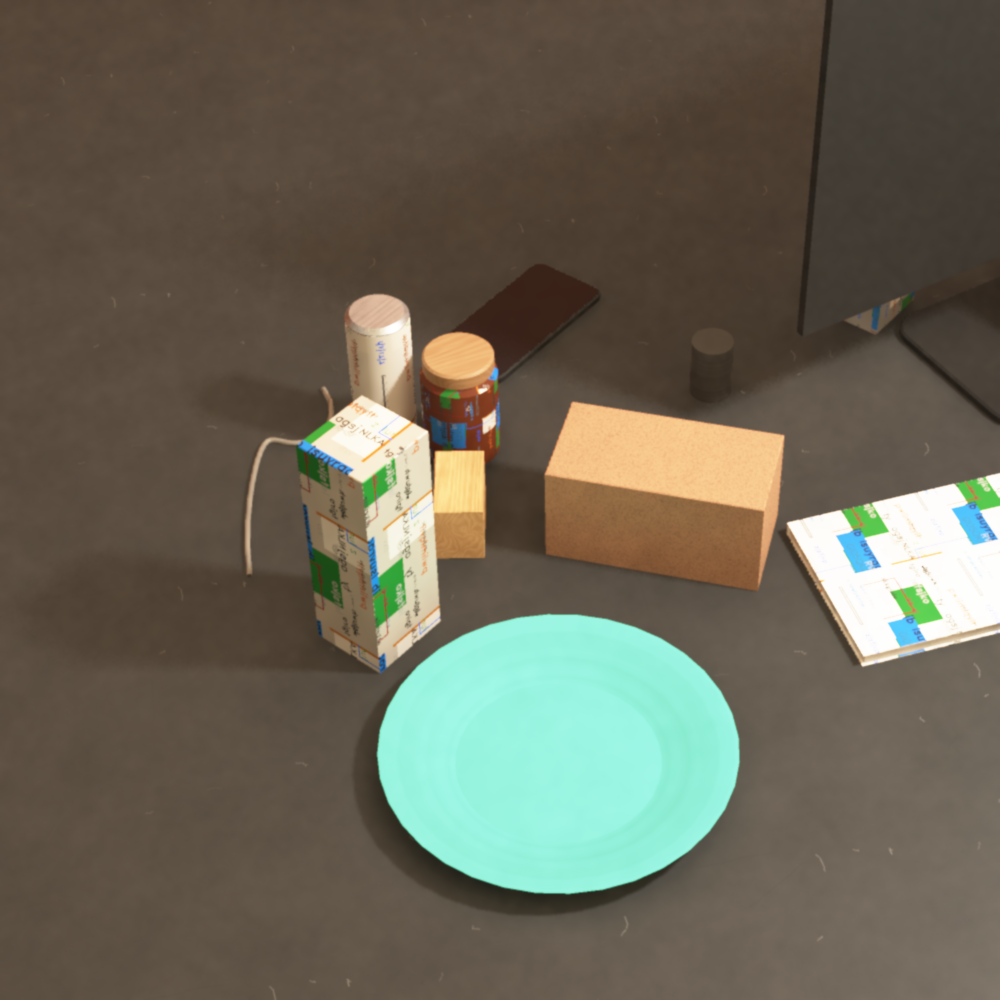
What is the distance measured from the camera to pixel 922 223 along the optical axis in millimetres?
1731

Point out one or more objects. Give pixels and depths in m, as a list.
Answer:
- phone (529, 315): 1.955 m

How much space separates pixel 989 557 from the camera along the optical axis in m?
1.712

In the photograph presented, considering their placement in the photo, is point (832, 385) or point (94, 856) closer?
point (94, 856)

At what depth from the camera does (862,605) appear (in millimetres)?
1678

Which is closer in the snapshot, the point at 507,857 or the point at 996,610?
the point at 507,857

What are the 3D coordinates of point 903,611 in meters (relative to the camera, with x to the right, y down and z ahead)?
(0.312, 0.086, 1.672)

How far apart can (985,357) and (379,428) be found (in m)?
0.615

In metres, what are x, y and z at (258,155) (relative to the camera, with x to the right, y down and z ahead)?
(-0.241, -0.344, 2.165)

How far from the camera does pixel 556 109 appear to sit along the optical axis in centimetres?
221.1

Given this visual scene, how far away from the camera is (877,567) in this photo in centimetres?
170.8

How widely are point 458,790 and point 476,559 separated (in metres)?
0.241

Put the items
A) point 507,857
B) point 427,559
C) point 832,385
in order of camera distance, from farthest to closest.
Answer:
point 832,385 > point 427,559 > point 507,857

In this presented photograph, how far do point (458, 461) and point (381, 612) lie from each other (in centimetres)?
18.4

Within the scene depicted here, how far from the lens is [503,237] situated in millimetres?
2055

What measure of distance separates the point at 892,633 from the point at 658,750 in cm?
21.2

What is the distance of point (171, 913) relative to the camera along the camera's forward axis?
1498 mm

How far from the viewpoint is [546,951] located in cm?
146.8
